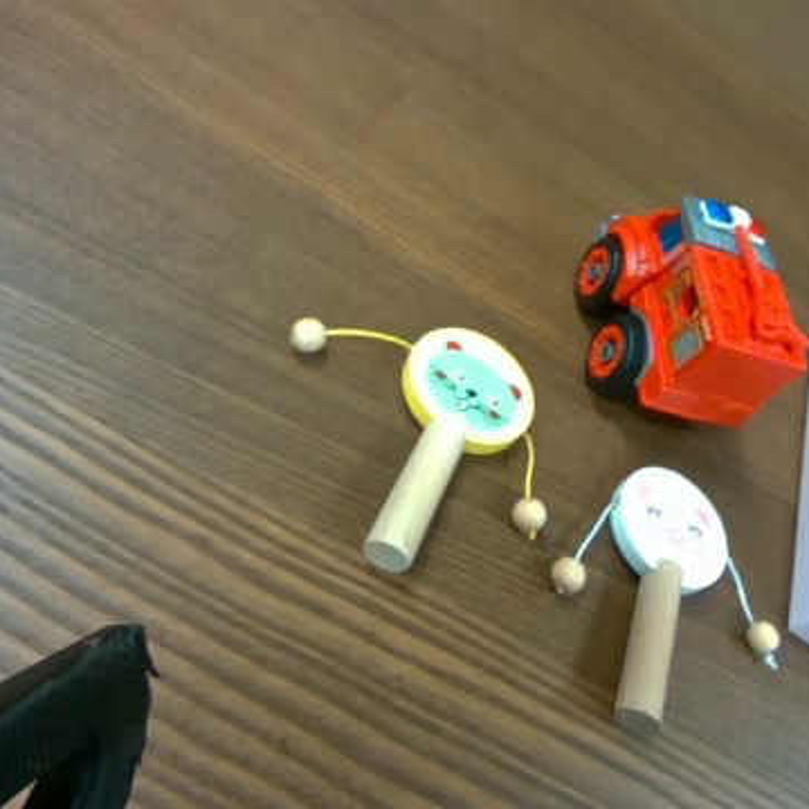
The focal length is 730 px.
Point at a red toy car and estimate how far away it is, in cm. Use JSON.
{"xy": [697, 344], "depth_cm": 25.8}
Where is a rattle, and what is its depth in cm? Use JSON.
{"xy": [668, 529], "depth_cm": 27.3}
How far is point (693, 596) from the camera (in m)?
0.277
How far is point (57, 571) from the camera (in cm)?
18.3
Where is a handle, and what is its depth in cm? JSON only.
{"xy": [398, 529], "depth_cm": 21.2}
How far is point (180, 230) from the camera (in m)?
0.249
